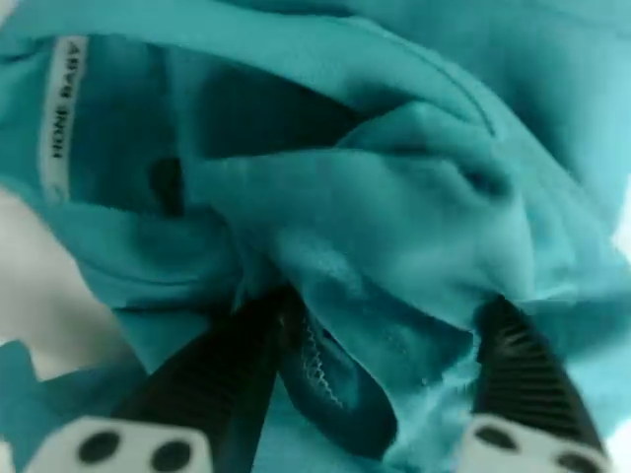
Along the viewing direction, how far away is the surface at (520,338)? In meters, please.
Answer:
Somewhere near 0.106 meters.
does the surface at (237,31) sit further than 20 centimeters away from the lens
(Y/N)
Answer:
N
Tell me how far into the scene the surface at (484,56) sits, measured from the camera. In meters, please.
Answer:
Roughly 0.114 meters.
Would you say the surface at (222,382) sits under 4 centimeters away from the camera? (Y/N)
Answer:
N
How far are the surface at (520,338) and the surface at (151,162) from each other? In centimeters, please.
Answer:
I get 11.0 centimeters.
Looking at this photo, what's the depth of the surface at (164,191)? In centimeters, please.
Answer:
It's about 13.3 centimeters away.
